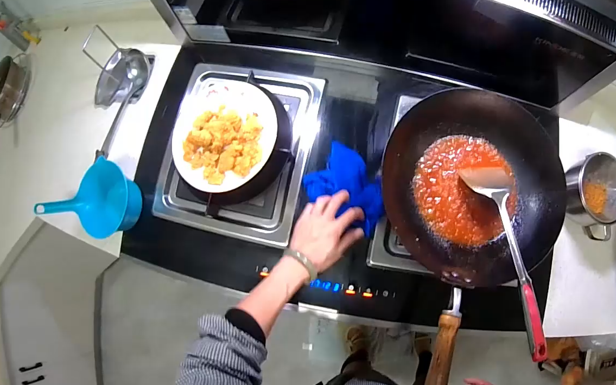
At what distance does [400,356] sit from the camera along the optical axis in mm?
1201

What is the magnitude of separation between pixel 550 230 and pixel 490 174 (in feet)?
0.481

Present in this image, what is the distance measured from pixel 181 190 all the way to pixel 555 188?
706 mm

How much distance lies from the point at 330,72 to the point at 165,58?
405 millimetres

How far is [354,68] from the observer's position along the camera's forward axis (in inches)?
26.01

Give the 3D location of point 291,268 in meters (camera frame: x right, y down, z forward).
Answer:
(-0.027, 0.115, 0.501)

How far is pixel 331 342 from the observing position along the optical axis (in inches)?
51.44

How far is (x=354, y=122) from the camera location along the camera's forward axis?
62.5cm

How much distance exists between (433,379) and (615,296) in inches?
21.27

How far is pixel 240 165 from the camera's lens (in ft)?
1.869

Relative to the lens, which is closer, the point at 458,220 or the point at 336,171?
the point at 458,220

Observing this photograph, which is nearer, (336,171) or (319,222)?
(319,222)

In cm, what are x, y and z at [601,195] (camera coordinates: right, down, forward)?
(56.8, 1.1, 47.1)

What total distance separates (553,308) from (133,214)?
874mm

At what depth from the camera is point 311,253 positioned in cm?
53.1

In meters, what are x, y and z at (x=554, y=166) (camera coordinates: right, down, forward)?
(0.408, -0.044, 0.449)

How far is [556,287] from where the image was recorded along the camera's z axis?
523 millimetres

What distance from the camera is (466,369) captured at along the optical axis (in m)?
1.220

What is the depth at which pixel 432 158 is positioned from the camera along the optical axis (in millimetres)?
547

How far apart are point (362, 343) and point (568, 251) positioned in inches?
37.55
